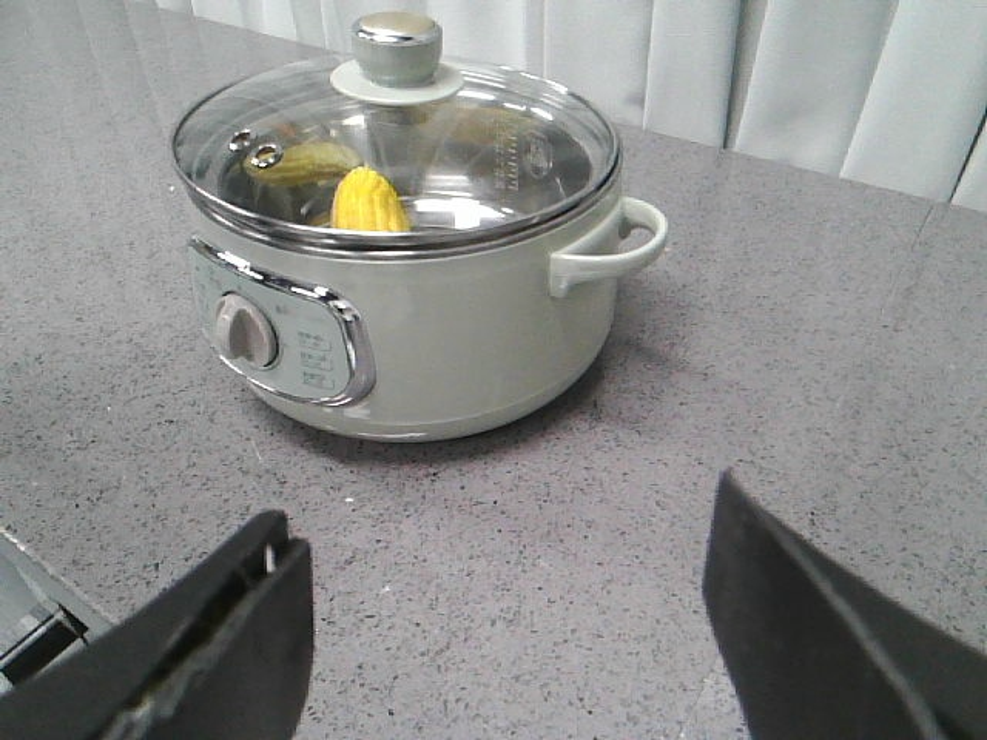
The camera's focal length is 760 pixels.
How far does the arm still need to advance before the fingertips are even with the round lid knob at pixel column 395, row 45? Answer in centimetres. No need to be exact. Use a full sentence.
The round lid knob at pixel column 395, row 45 lies ahead of the gripper tips, along the gripper axis, by 30 centimetres.
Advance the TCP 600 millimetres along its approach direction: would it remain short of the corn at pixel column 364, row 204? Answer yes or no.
No.
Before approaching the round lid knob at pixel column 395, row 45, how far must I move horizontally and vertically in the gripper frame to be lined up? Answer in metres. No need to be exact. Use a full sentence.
It's 0.05 metres to the left and 0.08 metres up in the gripper's frame.
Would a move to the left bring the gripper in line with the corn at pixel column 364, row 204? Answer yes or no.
Yes.
